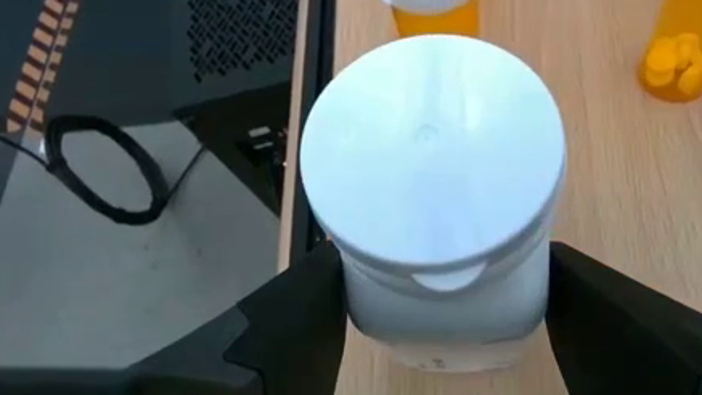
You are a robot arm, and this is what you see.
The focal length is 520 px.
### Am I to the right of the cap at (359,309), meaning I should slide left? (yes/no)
yes

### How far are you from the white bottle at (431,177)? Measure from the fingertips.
42 millimeters away.

